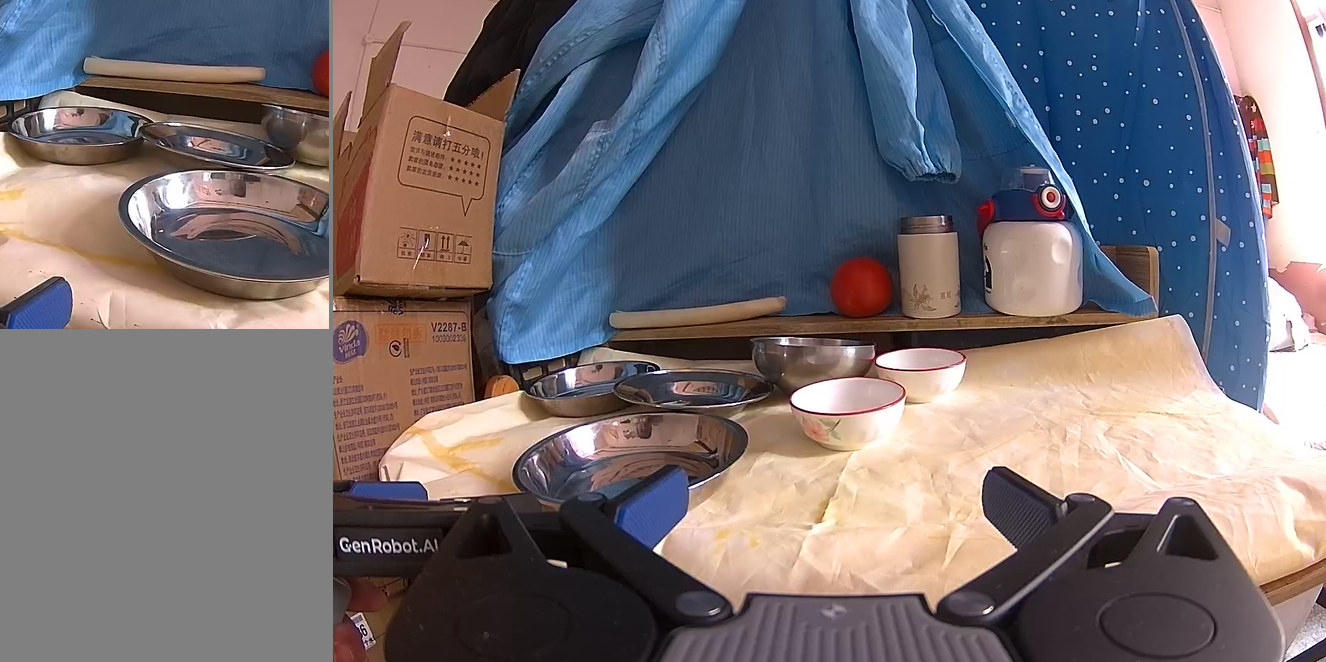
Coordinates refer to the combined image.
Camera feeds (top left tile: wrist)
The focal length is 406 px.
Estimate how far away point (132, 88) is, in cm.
51.9
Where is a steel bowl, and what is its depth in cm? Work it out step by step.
Location: (313, 132)
Endpoints: (304, 162), (317, 115)
Size in the image = √((317 - 304)² + (162 - 115)²) = 49 px
True size ≈ 5.3 cm
Depth = focal length × true size / size in the image = 406 × 5.3 / 49 = 43.9 cm
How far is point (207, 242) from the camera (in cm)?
27.2
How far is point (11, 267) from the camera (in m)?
0.200
